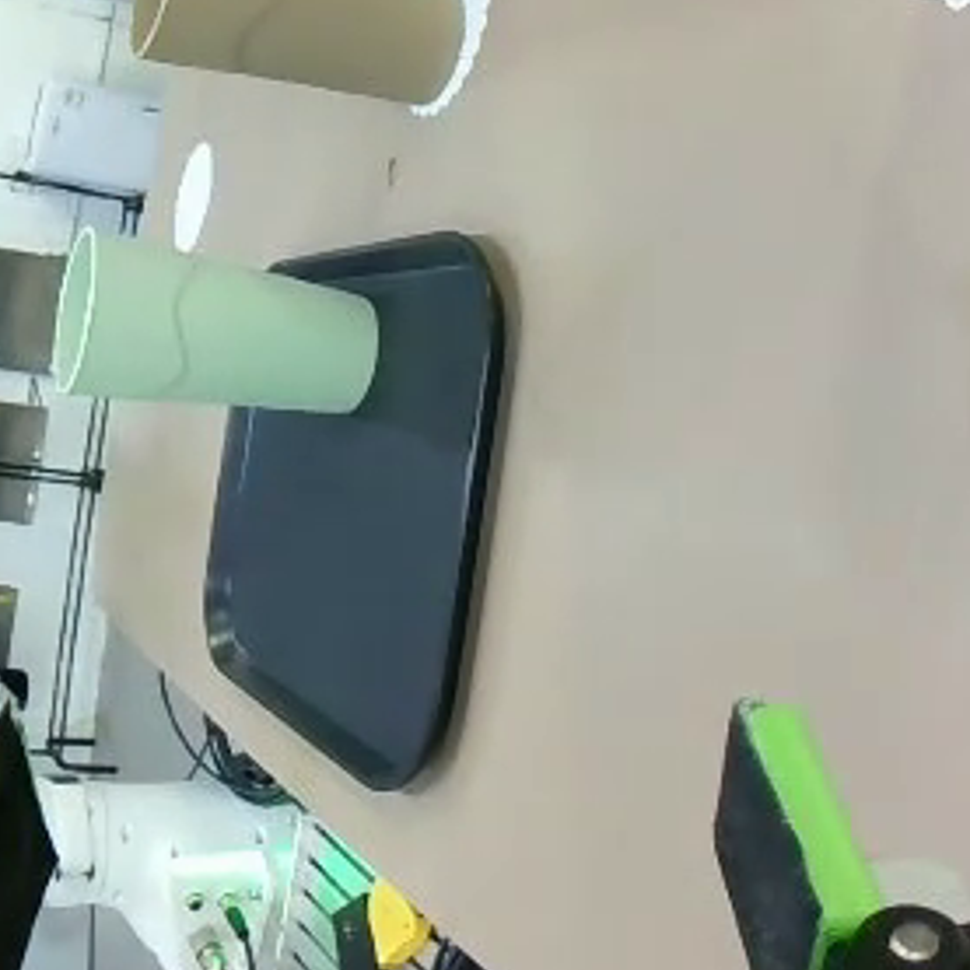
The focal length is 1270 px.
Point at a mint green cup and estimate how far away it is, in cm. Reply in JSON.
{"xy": [155, 320], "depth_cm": 60.9}
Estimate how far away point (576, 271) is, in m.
0.511
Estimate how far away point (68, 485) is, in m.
4.291
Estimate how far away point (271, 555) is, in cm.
75.3
